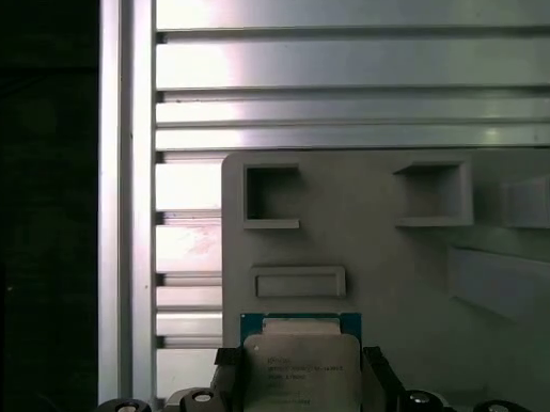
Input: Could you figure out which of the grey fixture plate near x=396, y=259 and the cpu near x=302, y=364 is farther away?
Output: the grey fixture plate
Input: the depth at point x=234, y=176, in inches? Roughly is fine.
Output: 11 inches
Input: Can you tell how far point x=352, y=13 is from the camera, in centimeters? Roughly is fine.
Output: 28 centimeters
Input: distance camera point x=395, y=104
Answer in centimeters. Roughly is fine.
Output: 28 centimeters
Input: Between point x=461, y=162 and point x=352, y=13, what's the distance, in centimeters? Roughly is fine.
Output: 12 centimeters
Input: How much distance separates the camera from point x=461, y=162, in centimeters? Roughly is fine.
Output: 23 centimeters
